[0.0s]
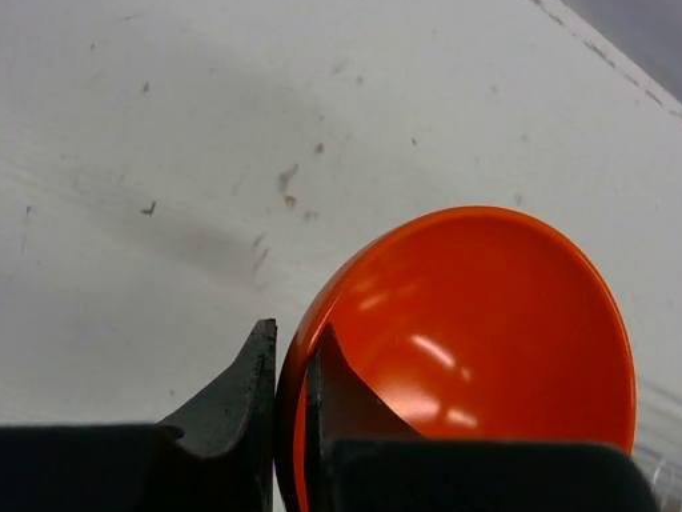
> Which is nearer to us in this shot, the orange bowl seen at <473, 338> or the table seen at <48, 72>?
the orange bowl
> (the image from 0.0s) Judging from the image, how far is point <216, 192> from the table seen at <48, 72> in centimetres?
Around 10.6 cm.
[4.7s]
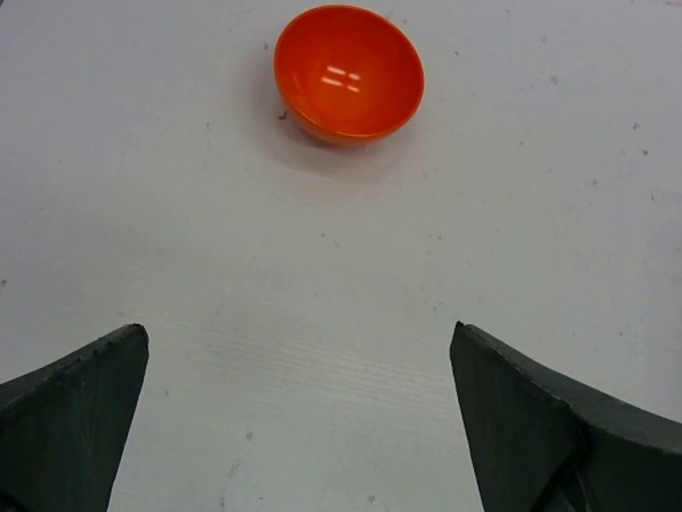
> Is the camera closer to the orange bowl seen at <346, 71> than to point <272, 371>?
Nope.
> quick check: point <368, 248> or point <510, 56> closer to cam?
Point <368, 248>, it seems.
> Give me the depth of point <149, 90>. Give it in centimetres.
The depth is 40.1 cm.
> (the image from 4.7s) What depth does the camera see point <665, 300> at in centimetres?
That's 44.7 cm.
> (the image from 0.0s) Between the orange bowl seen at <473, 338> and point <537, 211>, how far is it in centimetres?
Roughly 26.4 cm.
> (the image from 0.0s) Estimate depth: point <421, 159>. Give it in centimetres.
It's 36.0 cm away.
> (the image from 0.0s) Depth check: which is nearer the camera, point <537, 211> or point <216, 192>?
Point <216, 192>.
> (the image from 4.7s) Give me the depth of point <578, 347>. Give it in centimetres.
That's 41.5 cm.
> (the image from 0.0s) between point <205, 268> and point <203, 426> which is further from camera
I'd go with point <205, 268>.
